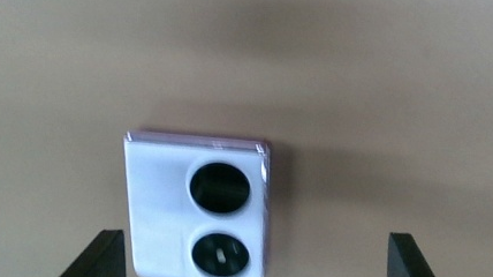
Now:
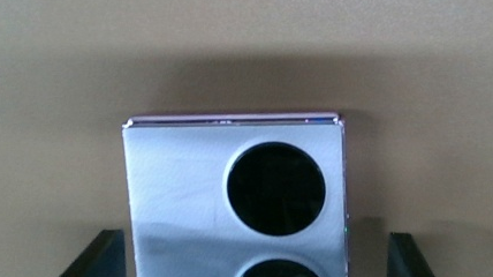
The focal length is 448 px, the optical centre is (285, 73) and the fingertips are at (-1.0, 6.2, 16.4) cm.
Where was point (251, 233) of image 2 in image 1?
[203, 214]
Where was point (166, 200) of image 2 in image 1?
[150, 190]
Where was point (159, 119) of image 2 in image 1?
[148, 137]
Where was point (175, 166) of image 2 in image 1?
[156, 170]
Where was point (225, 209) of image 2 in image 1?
[187, 198]
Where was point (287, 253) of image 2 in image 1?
[225, 227]
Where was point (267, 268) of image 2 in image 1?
[212, 235]
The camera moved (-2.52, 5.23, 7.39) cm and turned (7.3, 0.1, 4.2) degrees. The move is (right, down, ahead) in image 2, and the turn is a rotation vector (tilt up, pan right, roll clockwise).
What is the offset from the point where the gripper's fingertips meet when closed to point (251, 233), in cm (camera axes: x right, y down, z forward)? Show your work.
In image 1: (203, 214)
Lens distortion: small
Corrected for the turn = (203, 214) rotated by (-7.3, -0.1, -4.2) degrees = (211, 286)
Shift in y = 286 − 233 = 53 px
Pixels from centre = 286 − 73 = 213 px
Depth = (focal length × move down − pixels from centre × move ahead) ÷ shift = (448 × 5.23 − 213 × 7.39) ÷ 53 = (2343.04 − 1574.07) ÷ 53 = 768.97 ÷ 53 = 14.5 cm
Right of the camera = (x − centre x) × depth ÷ focal length = (251 − 285) × 14.5 ÷ 448 = -1.1 cm
Down from the camera = (y − centre y) × depth ÷ focal length = (233 − 73) × 14.5 ÷ 448 = 5.2 cm
From the fingertips = (right, down, depth) − fingertips = (-1.1, 5.2, 14.5) − (-1.0, 6.2, 16.4) = (-0.1, -1.0, -1.9) cm
Would the fingertips close on that exact spot? maybe
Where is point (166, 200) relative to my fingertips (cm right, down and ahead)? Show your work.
In image 1: (150, 190)
Lens distortion: small
Corrected for the turn = (150, 190) rotated by (-7.3, -0.1, -4.2) degrees = (155, 264)
Shift in y = 264 − 200 = 64 px
Pixels from centre = 264 − 73 = 191 px
Depth = (focal length × move down − pixels from centre × move ahead) ÷ shift = (448 × 5.23 − 191 × 7.39) ÷ 64 = (2343.04 − 1411.49) ÷ 64 = 931.55 ÷ 64 = 14.6 cm
Right of the camera = (x − centre x) × depth ÷ focal length = (166 − 285) × 14.6 ÷ 448 = -3.9 cm
Down from the camera = (y − centre y) × depth ÷ focal length = (200 − 73) × 14.6 ÷ 448 = 4.1 cm
From the fingertips = (right, down, depth) − fingertips = (-3.9, 4.1, 14.6) − (-1.0, 6.2, 16.4) = (-2.9, -2.1, -1.8) cm
Would the fingertips close on that exact spot? no
